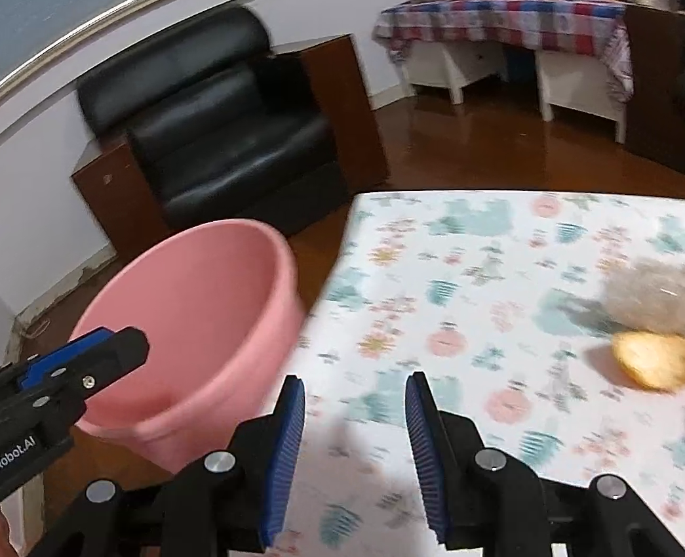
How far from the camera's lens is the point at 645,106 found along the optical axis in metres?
0.94

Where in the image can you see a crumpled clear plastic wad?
[674,292]

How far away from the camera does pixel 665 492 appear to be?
0.12 metres

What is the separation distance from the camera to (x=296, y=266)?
1174 mm

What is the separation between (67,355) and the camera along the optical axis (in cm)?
16.4

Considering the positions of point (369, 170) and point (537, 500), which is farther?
point (369, 170)

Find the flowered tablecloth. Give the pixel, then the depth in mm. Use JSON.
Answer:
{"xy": [491, 299], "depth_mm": 252}

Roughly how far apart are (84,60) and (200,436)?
166.2cm

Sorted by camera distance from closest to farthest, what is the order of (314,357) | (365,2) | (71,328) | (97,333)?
(97,333)
(314,357)
(71,328)
(365,2)

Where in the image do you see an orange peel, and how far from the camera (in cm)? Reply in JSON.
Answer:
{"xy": [661, 358], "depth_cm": 16.5}

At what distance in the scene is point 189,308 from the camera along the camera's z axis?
0.40m

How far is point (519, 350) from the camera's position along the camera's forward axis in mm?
218

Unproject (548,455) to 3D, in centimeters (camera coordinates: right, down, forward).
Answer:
(10.2, 8.8, 16.7)

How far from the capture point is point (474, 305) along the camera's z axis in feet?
0.83

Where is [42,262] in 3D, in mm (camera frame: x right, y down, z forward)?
(-1395, -82, 1494)

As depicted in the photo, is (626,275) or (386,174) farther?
(386,174)

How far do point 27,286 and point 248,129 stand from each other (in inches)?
51.97

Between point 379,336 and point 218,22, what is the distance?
5.185 feet

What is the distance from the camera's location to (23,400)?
9.9 centimetres

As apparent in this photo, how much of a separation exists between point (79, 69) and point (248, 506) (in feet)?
5.80
